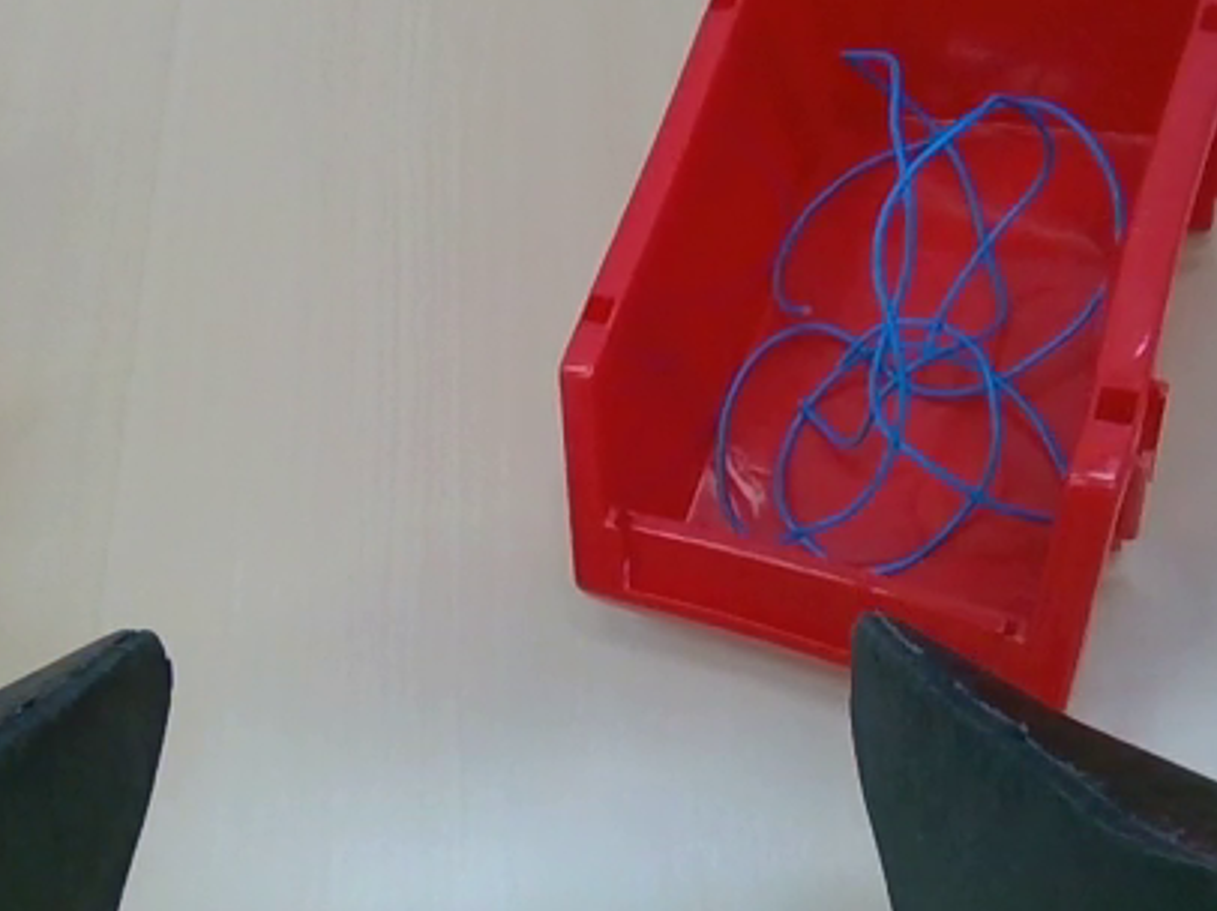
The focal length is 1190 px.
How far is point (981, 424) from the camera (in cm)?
30.4
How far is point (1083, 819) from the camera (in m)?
0.085
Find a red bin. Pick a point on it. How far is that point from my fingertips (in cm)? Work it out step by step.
Where the fingertips would meet: pixel (503, 653), depth ≈ 14.9 cm
Red bin: pixel (660, 415), depth ≈ 30.1 cm
Ahead = object depth − fingertip depth = 30.1 − 14.9 = 15.2 cm
Right of the fingertips ≈ 3.5 cm
Down from the fingertips ≈ -4.1 cm
Total distance = √(ahead² + right² + down²) = √(15.2² + 3.5² + (-4.1)²) = 16.1 cm
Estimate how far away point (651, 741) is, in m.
0.313
